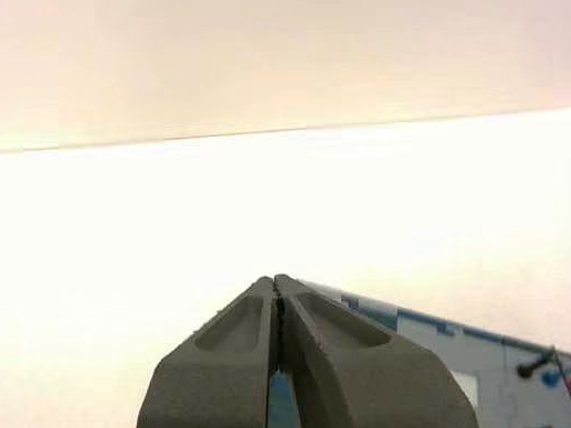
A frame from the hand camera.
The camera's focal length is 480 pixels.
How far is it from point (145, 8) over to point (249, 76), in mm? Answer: 153 mm
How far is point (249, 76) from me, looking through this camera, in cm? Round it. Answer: 59 cm
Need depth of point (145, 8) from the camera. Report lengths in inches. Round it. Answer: 19 in
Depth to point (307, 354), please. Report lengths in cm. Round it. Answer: 10 cm
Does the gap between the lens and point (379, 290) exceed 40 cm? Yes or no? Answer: yes
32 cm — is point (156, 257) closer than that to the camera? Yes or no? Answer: no
